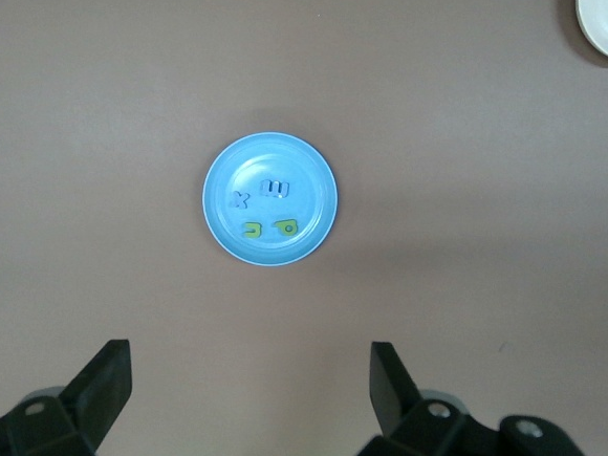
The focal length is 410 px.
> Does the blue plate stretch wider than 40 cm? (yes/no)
no
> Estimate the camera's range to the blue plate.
61.8 cm
